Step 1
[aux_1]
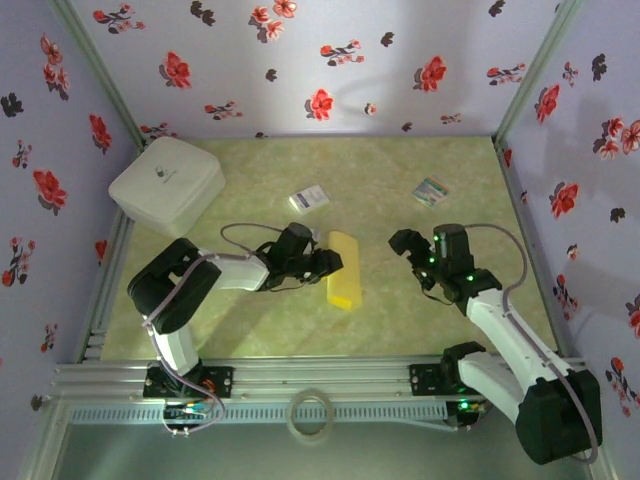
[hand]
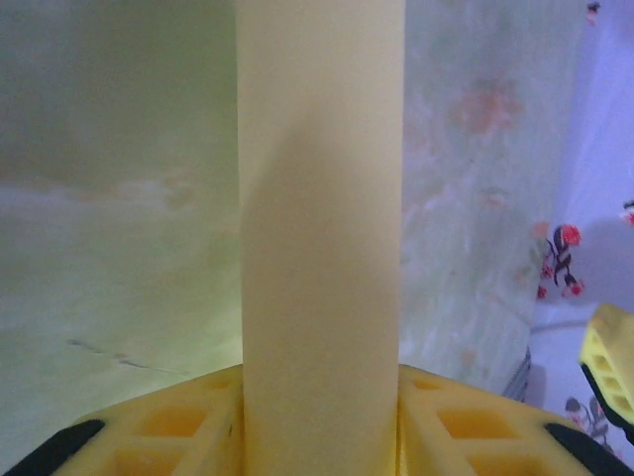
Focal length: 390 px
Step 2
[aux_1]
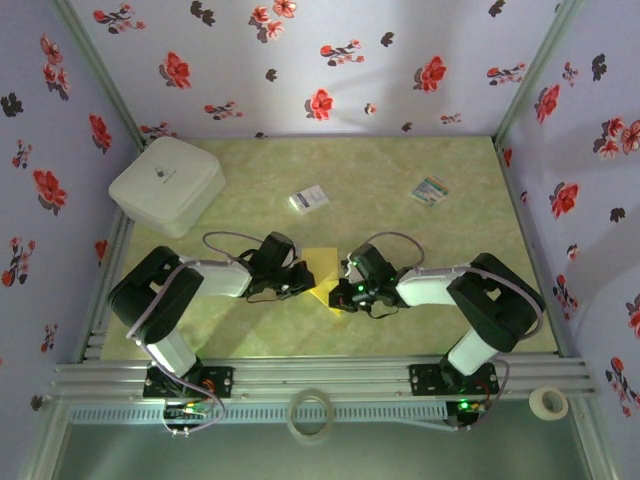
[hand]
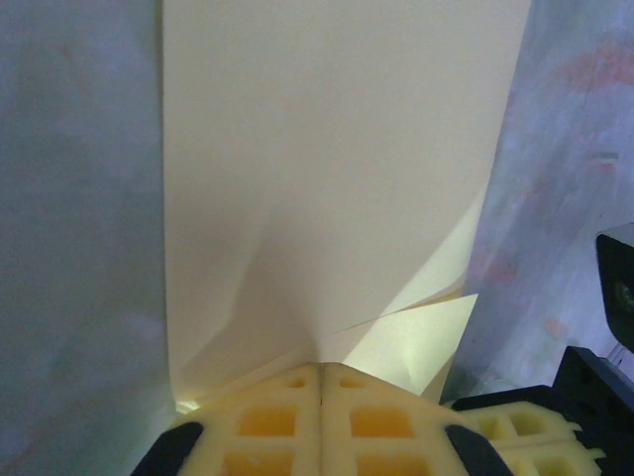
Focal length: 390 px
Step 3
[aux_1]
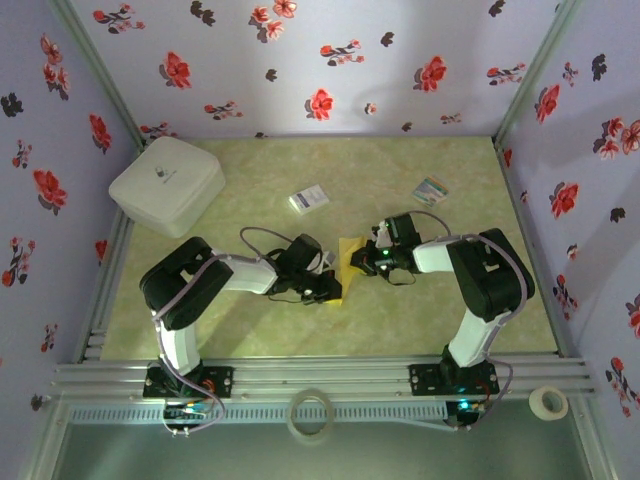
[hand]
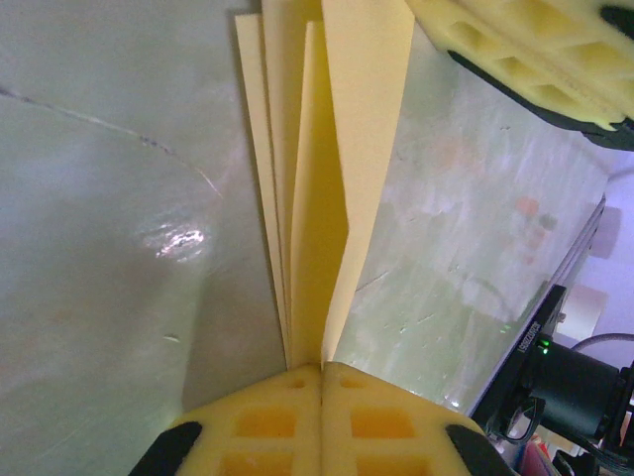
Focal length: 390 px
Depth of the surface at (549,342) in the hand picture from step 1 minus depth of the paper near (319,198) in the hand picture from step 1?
0.513 metres
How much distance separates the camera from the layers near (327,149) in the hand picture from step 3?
0.067 metres
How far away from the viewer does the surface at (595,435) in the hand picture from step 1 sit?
0.548 metres
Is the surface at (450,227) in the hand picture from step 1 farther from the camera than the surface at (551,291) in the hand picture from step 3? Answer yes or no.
No
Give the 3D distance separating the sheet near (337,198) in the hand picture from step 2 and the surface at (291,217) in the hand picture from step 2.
0.012 metres
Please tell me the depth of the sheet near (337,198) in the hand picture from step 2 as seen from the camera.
0.083 metres
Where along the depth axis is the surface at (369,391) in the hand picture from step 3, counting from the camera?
0.076 metres
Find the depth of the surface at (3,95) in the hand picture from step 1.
0.065 metres
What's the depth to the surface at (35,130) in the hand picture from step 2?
0.046 metres
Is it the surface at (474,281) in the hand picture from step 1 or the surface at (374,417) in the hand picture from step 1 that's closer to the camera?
The surface at (374,417) in the hand picture from step 1
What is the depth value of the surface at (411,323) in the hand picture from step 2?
0.118 metres
